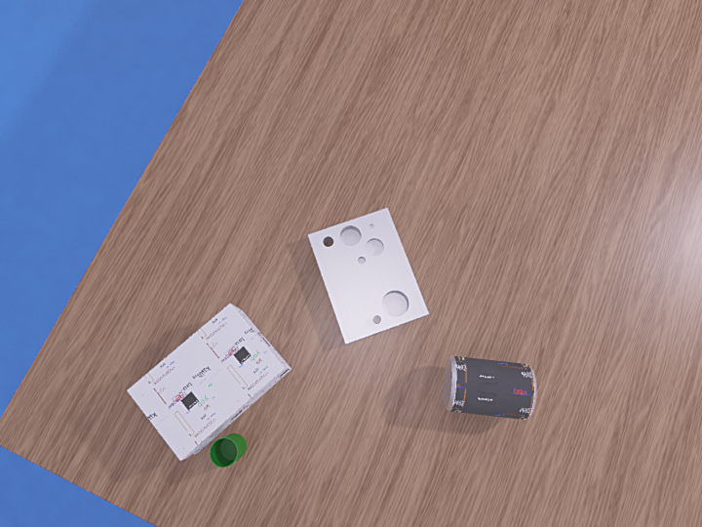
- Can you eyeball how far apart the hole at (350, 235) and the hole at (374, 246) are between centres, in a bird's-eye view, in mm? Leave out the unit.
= 40
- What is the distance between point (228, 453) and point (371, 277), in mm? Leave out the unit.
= 316
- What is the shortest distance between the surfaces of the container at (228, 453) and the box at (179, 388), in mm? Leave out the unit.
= 9
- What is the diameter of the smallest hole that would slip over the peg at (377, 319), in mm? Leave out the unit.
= 12
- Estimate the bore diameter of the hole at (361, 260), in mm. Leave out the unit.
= 11
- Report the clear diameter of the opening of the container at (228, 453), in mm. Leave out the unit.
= 35
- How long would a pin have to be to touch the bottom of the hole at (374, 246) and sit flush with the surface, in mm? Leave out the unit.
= 11
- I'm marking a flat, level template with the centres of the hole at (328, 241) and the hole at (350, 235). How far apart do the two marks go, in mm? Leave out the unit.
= 34
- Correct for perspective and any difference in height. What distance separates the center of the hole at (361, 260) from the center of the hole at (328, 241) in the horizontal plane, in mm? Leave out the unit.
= 57
